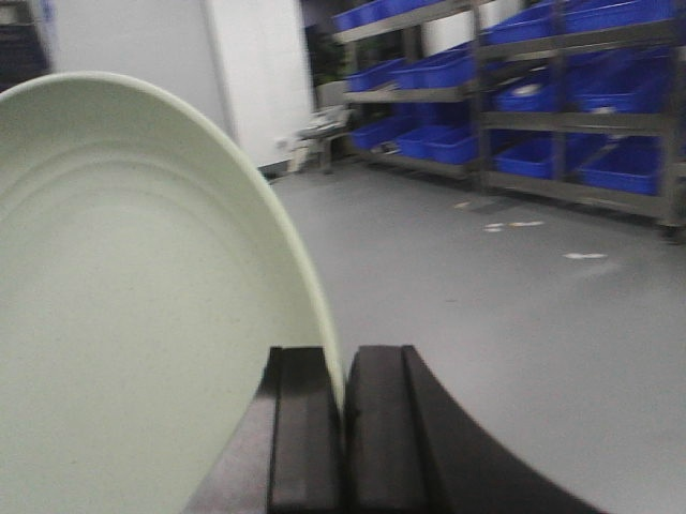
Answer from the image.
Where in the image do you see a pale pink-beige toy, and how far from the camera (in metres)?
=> No pale pink-beige toy visible
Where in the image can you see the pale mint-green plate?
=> <139, 300>
